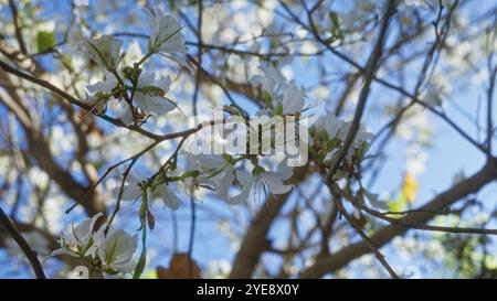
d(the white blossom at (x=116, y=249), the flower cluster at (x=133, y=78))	0.22 metres
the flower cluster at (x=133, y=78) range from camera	1.26 metres
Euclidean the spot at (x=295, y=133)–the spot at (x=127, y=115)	0.22 metres
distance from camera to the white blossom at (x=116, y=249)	1.30 metres
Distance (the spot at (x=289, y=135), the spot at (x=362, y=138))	0.23 metres
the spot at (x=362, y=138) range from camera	1.46 metres
